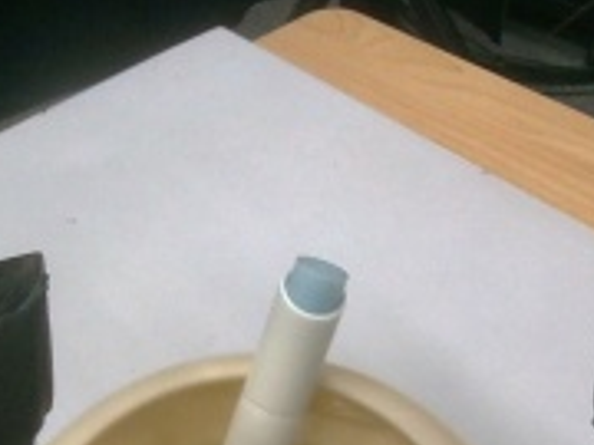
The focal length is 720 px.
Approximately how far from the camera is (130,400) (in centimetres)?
13.8

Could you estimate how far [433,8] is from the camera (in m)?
1.393

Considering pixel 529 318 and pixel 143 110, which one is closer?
pixel 529 318

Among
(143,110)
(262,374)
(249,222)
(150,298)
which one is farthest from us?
(143,110)

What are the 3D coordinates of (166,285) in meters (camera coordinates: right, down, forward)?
(-0.054, 0.026, 0.293)

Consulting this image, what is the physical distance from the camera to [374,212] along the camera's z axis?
321 mm

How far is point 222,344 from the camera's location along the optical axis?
271mm

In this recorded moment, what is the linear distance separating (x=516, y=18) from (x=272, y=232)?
1.338m

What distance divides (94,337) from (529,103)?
0.273 m

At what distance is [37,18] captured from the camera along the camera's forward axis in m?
1.191

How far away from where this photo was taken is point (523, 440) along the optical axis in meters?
0.238

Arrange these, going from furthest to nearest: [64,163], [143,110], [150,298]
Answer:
1. [143,110]
2. [64,163]
3. [150,298]

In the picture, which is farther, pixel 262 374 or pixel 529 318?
pixel 529 318

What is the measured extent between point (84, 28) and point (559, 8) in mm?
883

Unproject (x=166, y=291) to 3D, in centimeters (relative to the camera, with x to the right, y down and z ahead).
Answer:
(-5.4, 2.9, 29.1)

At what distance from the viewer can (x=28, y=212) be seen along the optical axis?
0.330 m

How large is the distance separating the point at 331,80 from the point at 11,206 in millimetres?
202

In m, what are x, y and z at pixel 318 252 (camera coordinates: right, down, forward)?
(0.008, 0.013, 0.304)

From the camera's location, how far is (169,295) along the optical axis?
0.289 meters

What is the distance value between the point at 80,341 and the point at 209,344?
51 millimetres

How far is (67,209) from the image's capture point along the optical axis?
330mm

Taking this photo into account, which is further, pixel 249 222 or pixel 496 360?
pixel 249 222

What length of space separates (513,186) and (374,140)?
0.070 meters
